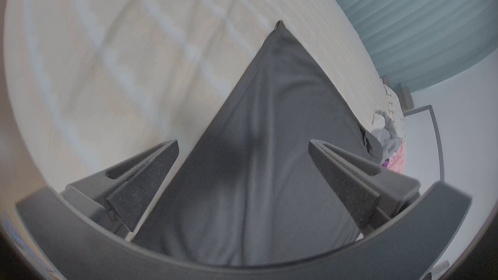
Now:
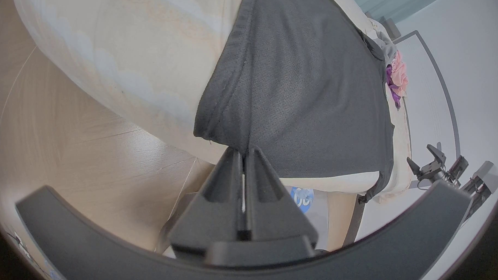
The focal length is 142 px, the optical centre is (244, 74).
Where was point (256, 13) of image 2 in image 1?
[191, 183]
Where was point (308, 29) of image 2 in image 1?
[267, 183]
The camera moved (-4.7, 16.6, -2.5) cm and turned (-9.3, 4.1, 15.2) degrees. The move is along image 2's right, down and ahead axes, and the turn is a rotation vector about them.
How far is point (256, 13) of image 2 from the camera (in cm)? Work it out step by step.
In image 1: (191, 183)
Lens distortion: too large to triangulate
Depth ~ 15.1 cm
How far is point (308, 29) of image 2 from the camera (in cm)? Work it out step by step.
In image 1: (267, 183)
Lens distortion: too large to triangulate
Depth ~ 19.6 cm
